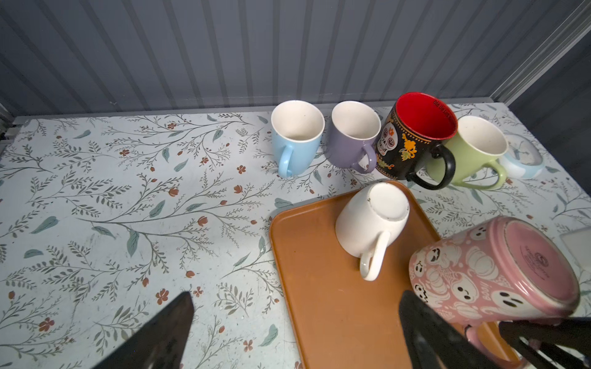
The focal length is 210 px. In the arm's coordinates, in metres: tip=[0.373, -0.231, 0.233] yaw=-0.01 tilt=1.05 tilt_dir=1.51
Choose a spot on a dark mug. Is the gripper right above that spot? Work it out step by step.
Dark mug: at (421, 122)
Spot straight below the gripper: (279, 321)
Offset right in the picture ~ 0.256 m
Offset up in the picture ~ 0.296 m
Picture right, in the arm's axes = (cos(yaw), sin(yaw)) = (cos(-0.01), sin(-0.01)) = (1.000, -0.010)
Picture up, in the arm's axes = (-sin(yaw), cos(yaw)) = (0.010, 1.000)
Move = offset right * picture right + offset up * picture up = 0.256 * (1.000, -0.010) + 0.296 * (0.010, 1.000) = (0.259, 0.293) m
Target = tip + move = (0.373, -0.231) + (0.259, 0.293) = (0.632, 0.062) m
Distance to move = sqrt(0.259**2 + 0.293**2) = 0.391 m
Lined up (within 0.02 m)? 0.391 >= 0.02, so no
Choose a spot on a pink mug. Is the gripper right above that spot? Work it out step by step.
Pink mug: at (495, 273)
Spot straight below the gripper: (279, 321)
Offset right in the picture ~ 0.189 m
Offset up in the picture ~ 0.029 m
Picture right, in the arm's axes = (cos(yaw), sin(yaw)) = (cos(-0.01), sin(-0.01)) = (1.000, -0.010)
Picture up, in the arm's axes = (-sin(yaw), cos(yaw)) = (0.010, 1.000)
Move = offset right * picture right + offset up * picture up = 0.189 * (1.000, -0.010) + 0.029 * (0.010, 1.000) = (0.189, 0.027) m
Target = tip + move = (0.373, -0.231) + (0.189, 0.027) = (0.562, -0.204) m
Distance to move = sqrt(0.189**2 + 0.027**2) = 0.191 m
Lined up (within 0.02 m)? 0.191 >= 0.02, so no
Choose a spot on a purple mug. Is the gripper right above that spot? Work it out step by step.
Purple mug: at (355, 126)
Spot straight below the gripper: (279, 321)
Offset right in the picture ~ 0.135 m
Offset up in the picture ~ 0.295 m
Picture right, in the arm's axes = (cos(yaw), sin(yaw)) = (cos(-0.01), sin(-0.01)) = (1.000, -0.010)
Picture up, in the arm's axes = (-sin(yaw), cos(yaw)) = (0.010, 1.000)
Move = offset right * picture right + offset up * picture up = 0.135 * (1.000, -0.010) + 0.295 * (0.010, 1.000) = (0.138, 0.294) m
Target = tip + move = (0.373, -0.231) + (0.138, 0.294) = (0.511, 0.063) m
Distance to move = sqrt(0.138**2 + 0.294**2) = 0.325 m
Lined up (within 0.02 m)? 0.325 >= 0.02, so no
